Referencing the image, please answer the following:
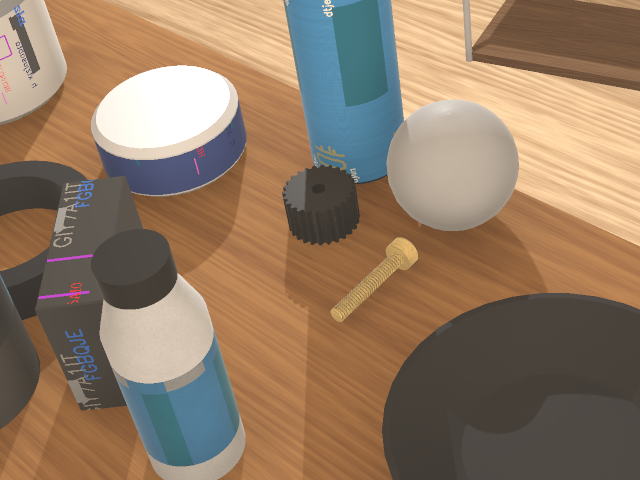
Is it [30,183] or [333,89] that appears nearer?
[333,89]

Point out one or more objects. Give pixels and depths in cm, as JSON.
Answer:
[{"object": "bottle", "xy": [166, 359], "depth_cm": 42.1}, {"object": "can", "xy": [170, 130], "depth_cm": 60.7}]

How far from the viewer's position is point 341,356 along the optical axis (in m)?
0.518

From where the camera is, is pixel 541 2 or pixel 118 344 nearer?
pixel 118 344

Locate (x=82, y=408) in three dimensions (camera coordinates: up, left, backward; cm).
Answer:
(-7.8, 11.0, -51.4)

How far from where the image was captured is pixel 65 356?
1.604 feet

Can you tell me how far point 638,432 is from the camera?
460 millimetres

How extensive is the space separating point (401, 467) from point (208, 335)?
0.094 m

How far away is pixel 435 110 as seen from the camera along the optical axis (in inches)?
21.17

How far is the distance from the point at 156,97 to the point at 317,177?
116 millimetres

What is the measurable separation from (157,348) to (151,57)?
0.352 meters

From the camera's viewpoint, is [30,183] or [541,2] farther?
[541,2]

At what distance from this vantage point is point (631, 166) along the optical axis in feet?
5.259

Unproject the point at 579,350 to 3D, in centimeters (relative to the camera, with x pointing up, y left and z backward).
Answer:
(-4.9, -11.5, -48.9)

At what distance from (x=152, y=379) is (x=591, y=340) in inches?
7.65

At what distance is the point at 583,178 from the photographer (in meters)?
1.599

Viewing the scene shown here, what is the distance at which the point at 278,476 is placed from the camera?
1.556 feet

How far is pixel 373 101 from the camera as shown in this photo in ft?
1.858
